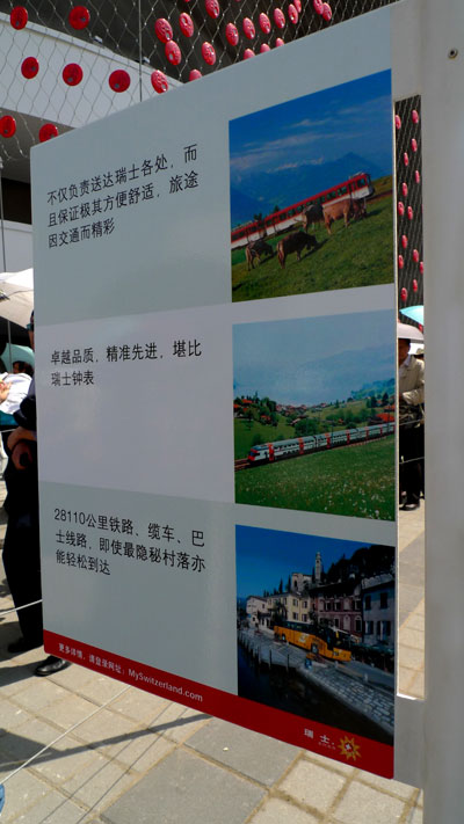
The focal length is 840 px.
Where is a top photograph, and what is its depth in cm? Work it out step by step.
Pixel: (312, 191)
Opposite edges: (280, 296), (349, 82)
Size in the image = sqrt((349 - 280)**2 + (296 - 82)**2) = 225 px
Physical size ~ 37.5 cm
Depth = focal length * physical size / size in the image = 840 * 37.5 / 225 = 140.0 cm
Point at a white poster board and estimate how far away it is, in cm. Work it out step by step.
Pixel: (230, 392)
Opposite edges: (224, 73), (236, 722)
Size in the image = sqrt((236 - 224)**2 + (722 - 73)**2) = 649 px
Physical size ~ 117.8 cm
Depth = focal length * physical size / size in the image = 840 * 117.8 / 649 = 152.5 cm
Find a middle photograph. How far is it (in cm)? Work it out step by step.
Pixel: (317, 414)
Opposite edges: (312, 319), (321, 511)
Size in the image = sqrt((321 - 312)**2 + (511 - 319)**2) = 192 px
Physical size ~ 32.4 cm
Depth = focal length * physical size / size in the image = 840 * 32.4 / 192 = 141.8 cm
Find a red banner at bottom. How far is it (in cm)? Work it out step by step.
Pixel: (232, 707)
Opposite edges: (44, 641), (392, 766)
Size in the image = sqrt((392 - 44)**2 + (766 - 641)**2) = 370 px
Physical size ~ 68.7 cm
Depth = focal length * physical size / size in the image = 840 * 68.7 / 370 = 156.0 cm
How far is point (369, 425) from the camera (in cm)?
134.8
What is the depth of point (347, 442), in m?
1.37
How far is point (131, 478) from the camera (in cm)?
168.4
